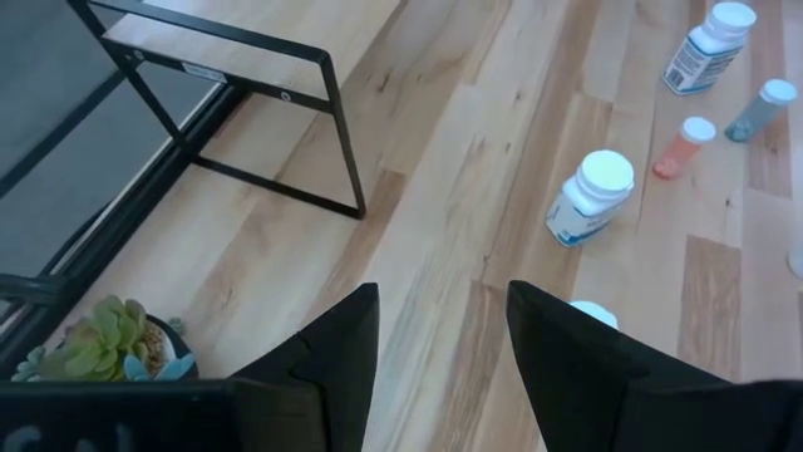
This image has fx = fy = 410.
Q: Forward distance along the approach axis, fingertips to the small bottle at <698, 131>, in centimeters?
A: Around 26.7 cm to go.
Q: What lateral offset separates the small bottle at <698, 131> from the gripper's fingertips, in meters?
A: For the small bottle at <698, 131>: 0.246 m to the right.
